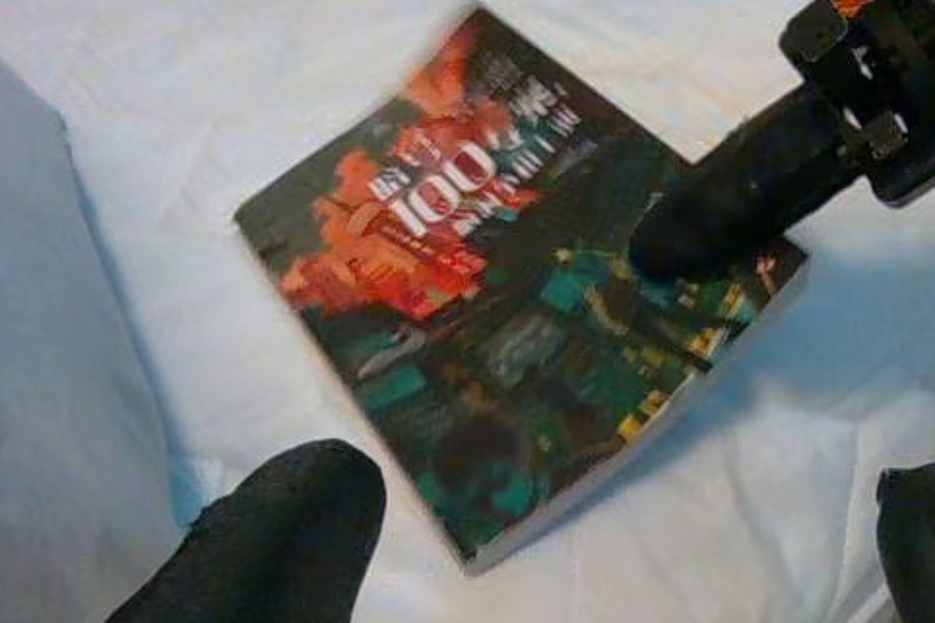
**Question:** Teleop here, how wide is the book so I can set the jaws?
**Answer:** 0.167m

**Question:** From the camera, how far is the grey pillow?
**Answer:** 0.170m

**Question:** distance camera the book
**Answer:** 0.330m

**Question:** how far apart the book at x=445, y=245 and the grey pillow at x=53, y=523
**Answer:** 0.197m

